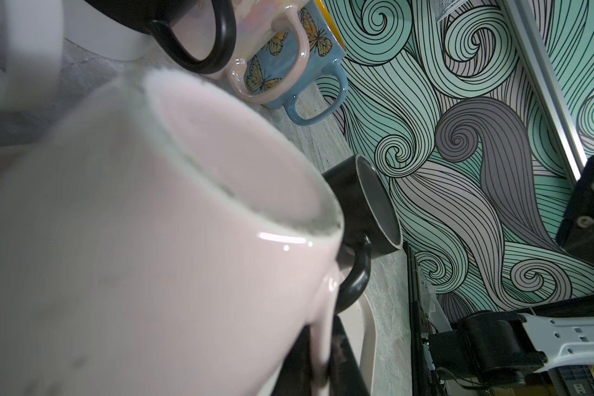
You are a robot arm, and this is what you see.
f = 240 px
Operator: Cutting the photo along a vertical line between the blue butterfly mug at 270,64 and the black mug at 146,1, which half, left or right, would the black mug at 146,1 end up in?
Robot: Left
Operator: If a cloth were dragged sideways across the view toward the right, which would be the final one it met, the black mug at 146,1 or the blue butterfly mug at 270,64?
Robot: The blue butterfly mug
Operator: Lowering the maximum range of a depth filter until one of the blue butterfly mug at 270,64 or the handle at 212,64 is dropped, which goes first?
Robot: The blue butterfly mug
